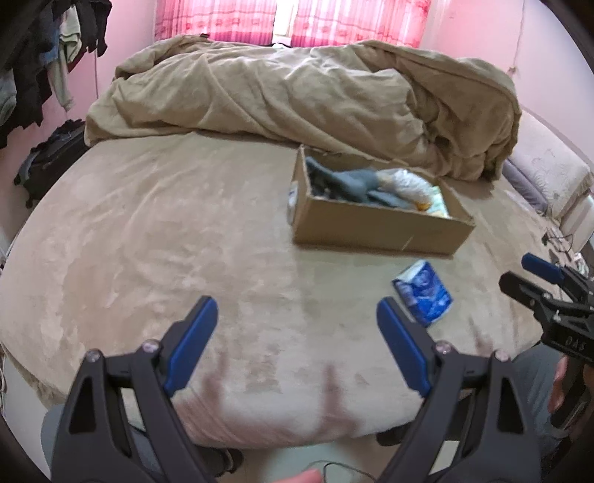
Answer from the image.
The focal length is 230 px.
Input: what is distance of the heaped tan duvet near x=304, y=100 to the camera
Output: approximately 38.4 centimetres
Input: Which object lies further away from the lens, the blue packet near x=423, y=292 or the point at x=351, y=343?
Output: the blue packet near x=423, y=292
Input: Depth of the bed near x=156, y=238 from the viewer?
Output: approximately 23.1 centimetres
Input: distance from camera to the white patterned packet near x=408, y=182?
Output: approximately 26.1 centimetres
